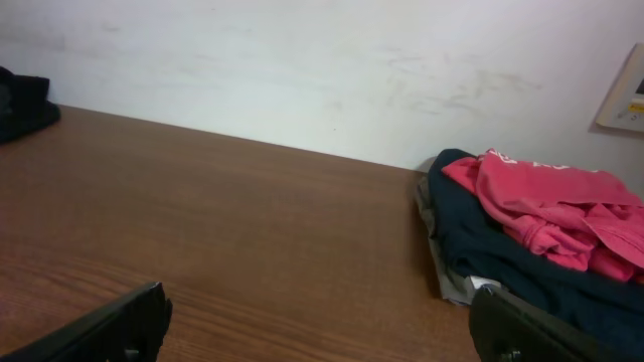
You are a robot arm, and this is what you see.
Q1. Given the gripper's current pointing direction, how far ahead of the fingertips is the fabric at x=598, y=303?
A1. 0.148 meters

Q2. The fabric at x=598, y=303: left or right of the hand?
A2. right

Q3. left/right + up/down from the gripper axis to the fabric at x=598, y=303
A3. 0.249 meters right, then 0.149 meters down

